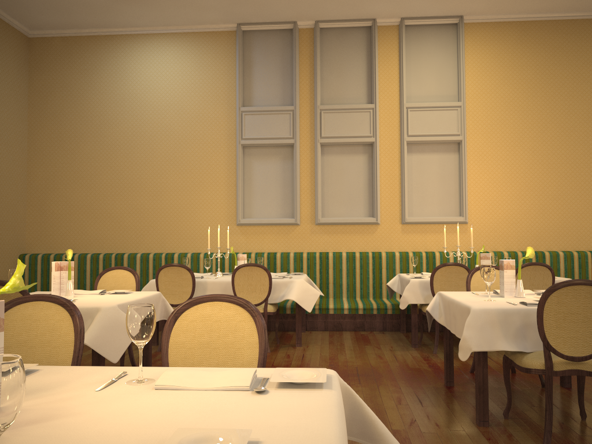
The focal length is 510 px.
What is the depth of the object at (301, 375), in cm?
152.0
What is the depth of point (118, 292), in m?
4.241
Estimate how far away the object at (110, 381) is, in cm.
153.0
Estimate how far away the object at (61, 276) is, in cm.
407.8
